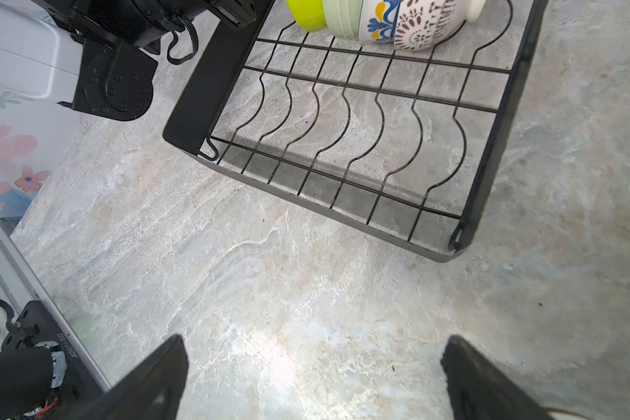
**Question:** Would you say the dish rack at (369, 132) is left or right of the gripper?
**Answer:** right

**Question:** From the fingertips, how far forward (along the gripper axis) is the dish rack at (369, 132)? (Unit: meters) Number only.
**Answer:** 0.214

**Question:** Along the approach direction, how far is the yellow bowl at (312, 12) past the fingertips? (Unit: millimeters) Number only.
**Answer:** 216

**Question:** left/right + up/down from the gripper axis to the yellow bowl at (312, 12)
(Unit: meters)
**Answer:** left 0.007; up 0.115

